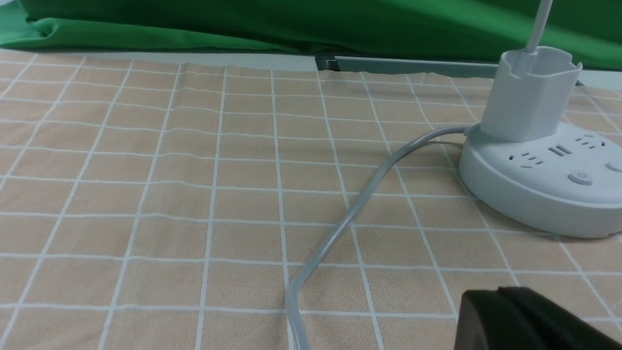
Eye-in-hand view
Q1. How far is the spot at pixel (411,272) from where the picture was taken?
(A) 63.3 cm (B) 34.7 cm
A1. B

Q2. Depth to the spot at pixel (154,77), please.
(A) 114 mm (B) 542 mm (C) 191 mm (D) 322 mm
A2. B

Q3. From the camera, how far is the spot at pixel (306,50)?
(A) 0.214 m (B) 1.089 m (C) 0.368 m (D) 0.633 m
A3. D

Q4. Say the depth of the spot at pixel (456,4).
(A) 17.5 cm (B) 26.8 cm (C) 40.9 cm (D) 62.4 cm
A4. D

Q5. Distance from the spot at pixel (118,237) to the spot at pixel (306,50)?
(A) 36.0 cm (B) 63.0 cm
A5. A

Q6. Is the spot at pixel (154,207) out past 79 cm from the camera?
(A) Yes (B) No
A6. B

